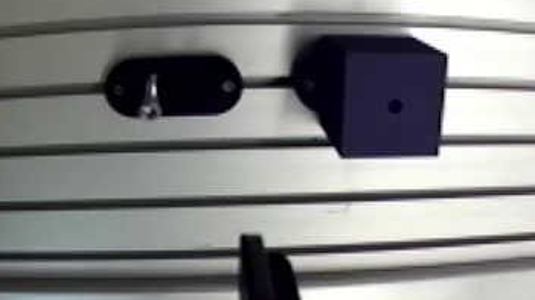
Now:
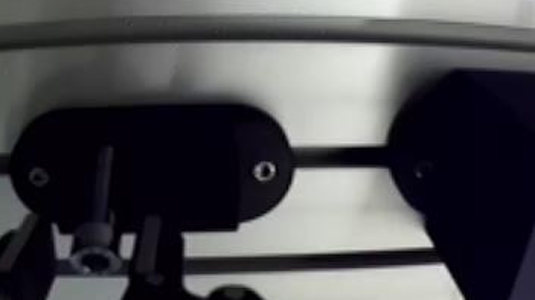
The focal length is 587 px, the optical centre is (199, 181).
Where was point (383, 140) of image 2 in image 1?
[288, 74]
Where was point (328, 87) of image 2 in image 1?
[257, 46]
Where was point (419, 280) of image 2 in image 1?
[323, 160]
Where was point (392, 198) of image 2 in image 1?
[298, 106]
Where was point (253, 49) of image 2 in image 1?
[220, 28]
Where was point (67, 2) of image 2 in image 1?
[134, 7]
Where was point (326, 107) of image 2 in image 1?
[257, 56]
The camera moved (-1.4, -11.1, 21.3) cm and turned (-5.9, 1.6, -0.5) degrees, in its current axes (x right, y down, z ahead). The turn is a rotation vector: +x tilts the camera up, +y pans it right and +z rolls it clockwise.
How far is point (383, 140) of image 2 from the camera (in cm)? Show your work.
Match in image 1: (288, 74)
Lens distortion: too large to triangulate
Depth by eye ≈ 21.7 cm
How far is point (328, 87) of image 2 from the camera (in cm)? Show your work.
Match in image 1: (257, 46)
Lens distortion: small
Corrected for the turn = (257, 46) rotated by (5.9, -1.6, 0.5) degrees = (243, -19)
Disparity in y = -19 - 87 = -106 px
Pixels from centre = -19 - 181 = -200 px
Depth = (focal length · move down - pixels from centre · move ahead) / disparity = (587 · (-11.1) - (-200) · 21.3) / (-106) = (-6515.7 - (-4260)) / (-106) = -2255.7 / (-106) = 21.3 cm
